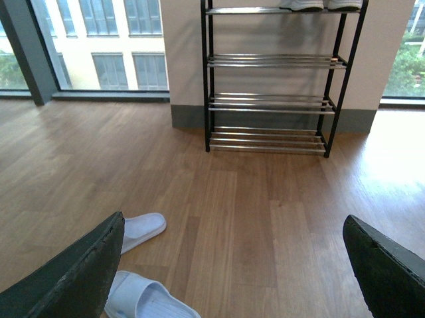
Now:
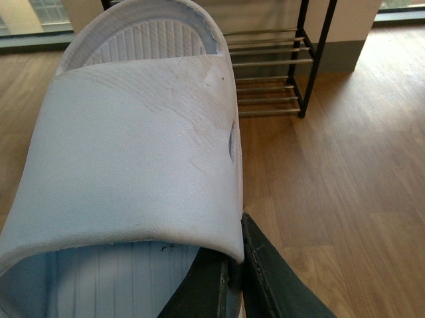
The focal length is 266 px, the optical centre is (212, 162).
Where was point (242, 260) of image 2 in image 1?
on the gripper
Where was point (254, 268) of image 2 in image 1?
on the gripper
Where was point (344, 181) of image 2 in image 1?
hidden
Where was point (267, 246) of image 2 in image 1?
on the gripper
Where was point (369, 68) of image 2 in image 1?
[384, 135]
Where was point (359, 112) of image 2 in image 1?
[375, 172]
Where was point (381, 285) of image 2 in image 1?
out of view
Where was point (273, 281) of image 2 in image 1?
on the gripper
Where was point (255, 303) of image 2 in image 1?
on the gripper
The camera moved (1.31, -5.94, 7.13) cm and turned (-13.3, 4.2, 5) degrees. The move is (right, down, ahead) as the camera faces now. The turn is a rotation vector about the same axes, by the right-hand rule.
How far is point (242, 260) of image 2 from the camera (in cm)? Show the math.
In image 1: it moves with the camera, so can't triangulate
Depth by eye ≈ 7.5 cm
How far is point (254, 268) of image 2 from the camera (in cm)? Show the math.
In image 1: it moves with the camera, so can't triangulate
Depth by eye ≈ 6.9 cm
